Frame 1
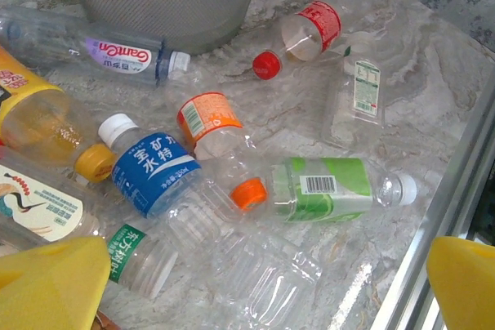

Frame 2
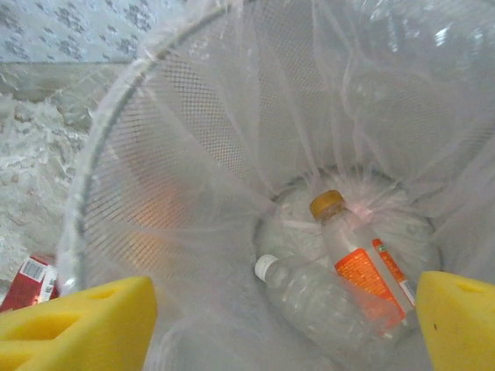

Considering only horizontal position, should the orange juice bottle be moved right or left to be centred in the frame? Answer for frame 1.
Right

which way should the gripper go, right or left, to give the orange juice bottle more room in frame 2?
Left

